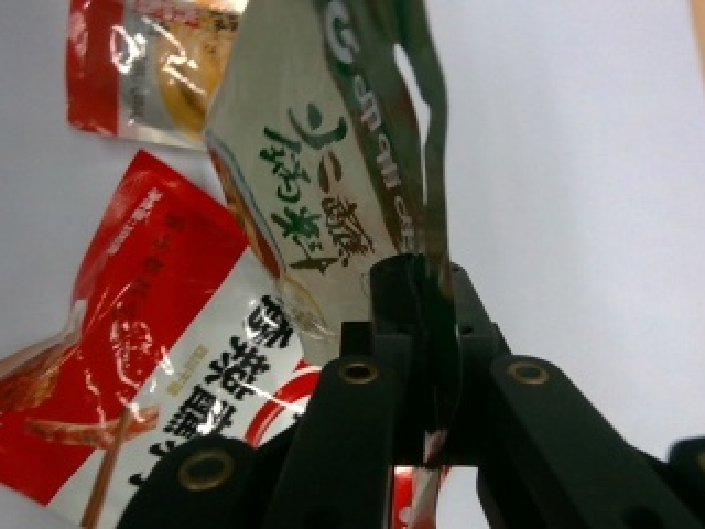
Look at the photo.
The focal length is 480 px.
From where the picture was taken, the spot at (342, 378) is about 0.067m away.
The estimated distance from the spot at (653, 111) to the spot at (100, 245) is 0.377m.
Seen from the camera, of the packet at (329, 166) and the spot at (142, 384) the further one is the spot at (142, 384).
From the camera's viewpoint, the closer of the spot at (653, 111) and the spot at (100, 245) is the spot at (100, 245).
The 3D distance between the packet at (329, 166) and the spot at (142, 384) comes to 0.161m.
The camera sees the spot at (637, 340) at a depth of 0.318m.
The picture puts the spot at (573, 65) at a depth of 0.330m.
